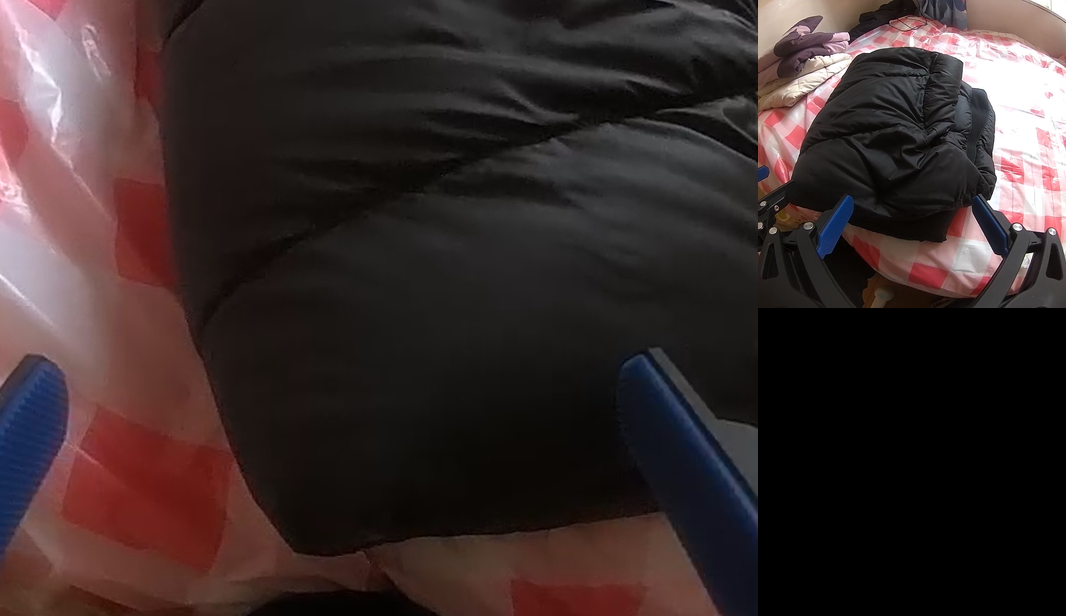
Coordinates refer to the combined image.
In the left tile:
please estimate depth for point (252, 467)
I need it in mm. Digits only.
151
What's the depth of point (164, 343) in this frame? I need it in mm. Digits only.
227
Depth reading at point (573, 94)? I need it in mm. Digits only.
147
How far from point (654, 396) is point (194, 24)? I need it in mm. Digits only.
171
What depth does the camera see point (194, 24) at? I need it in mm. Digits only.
193
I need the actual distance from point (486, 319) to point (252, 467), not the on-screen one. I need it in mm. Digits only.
63
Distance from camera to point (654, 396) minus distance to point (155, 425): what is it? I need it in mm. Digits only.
-111
